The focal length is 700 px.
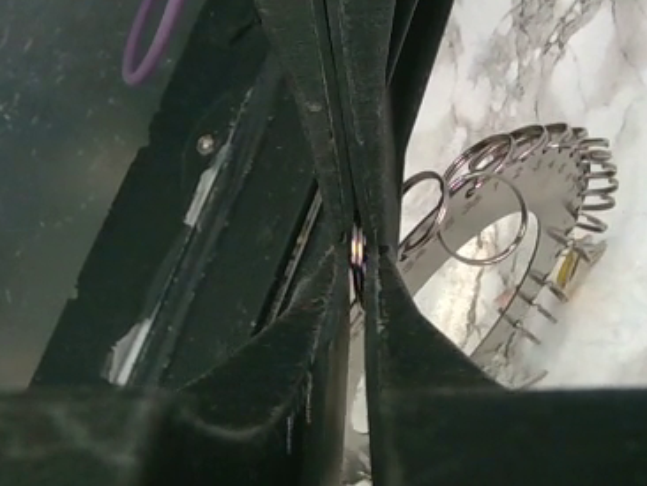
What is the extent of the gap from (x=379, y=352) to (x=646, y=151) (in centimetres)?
28.5

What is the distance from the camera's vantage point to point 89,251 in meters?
0.437

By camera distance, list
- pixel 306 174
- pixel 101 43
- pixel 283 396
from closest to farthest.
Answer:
pixel 283 396 < pixel 306 174 < pixel 101 43

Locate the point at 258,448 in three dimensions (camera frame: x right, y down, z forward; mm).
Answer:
(-4, 13, 45)

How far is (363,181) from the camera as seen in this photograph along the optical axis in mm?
141

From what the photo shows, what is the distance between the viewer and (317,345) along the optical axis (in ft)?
0.322

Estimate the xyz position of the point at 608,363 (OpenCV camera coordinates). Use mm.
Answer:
(130, 55, 311)

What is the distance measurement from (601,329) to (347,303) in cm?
23.3

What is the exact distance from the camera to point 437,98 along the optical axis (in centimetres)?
37.9

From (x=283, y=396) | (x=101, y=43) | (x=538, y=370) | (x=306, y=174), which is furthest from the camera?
(x=101, y=43)

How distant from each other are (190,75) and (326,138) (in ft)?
1.085

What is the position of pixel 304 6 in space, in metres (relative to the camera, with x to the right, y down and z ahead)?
(-0.003, -0.044, 0.127)

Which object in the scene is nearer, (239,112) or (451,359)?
(451,359)

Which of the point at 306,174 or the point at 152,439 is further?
the point at 306,174

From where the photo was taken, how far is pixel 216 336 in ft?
1.288

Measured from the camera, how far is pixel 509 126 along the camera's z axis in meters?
0.360

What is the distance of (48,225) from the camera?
1.493ft

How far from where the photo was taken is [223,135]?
423 mm

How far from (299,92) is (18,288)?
36.8 cm

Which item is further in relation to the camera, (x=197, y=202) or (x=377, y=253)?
(x=197, y=202)

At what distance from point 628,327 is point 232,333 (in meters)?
0.205

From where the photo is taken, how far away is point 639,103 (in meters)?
0.335

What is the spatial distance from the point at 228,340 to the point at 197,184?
0.096 metres
